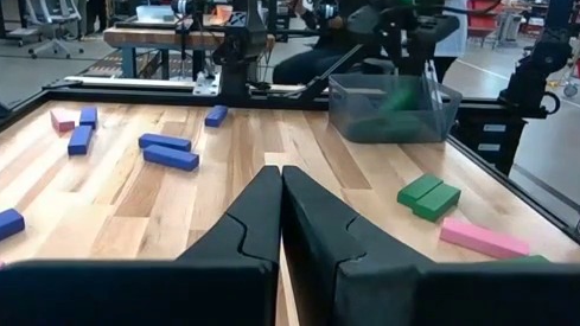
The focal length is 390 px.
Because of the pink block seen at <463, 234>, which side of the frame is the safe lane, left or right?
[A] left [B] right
[A]
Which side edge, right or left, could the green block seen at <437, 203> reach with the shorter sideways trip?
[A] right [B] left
[A]
